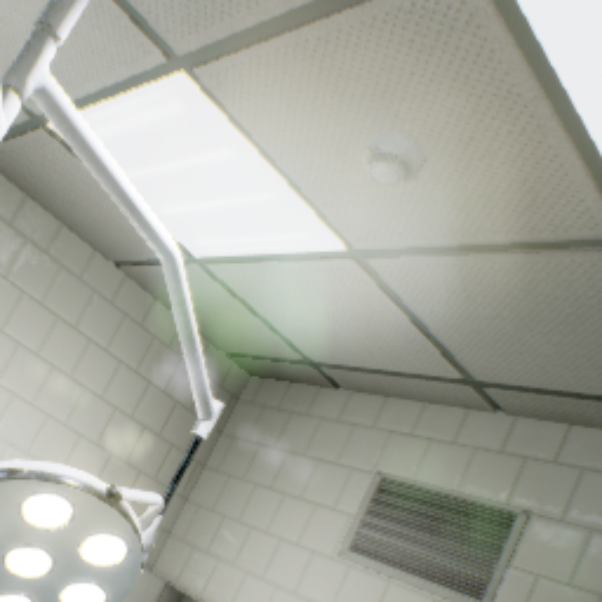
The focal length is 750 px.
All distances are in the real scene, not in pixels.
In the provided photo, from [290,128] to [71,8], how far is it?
0.98m

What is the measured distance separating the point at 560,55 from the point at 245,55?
84 centimetres

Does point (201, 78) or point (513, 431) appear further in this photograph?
point (513, 431)

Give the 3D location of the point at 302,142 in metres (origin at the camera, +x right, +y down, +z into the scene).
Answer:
(-0.02, -0.49, 2.54)

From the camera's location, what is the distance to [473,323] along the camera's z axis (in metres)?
3.13

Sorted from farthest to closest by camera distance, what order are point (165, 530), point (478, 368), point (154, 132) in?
point (165, 530) > point (478, 368) > point (154, 132)

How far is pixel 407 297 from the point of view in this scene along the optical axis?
125 inches

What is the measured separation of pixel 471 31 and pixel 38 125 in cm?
198

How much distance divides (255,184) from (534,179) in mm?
1006

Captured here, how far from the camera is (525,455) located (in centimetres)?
362

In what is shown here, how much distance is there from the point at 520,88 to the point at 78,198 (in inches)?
90.8

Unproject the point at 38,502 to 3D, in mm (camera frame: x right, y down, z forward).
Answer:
(-646, 494, 1724)

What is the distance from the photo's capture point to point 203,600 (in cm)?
394

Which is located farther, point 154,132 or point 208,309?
point 208,309

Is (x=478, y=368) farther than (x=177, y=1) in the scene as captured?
Yes

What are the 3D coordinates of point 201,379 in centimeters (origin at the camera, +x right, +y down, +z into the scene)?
(-33, 26, 237)

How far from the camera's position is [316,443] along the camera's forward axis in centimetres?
438

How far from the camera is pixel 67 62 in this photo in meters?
2.67

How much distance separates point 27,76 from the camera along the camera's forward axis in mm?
1549

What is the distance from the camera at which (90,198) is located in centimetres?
362

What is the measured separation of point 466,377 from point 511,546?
0.77 metres

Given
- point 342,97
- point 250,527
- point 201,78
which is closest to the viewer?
point 342,97

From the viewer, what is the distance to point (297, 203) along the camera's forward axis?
2.88m
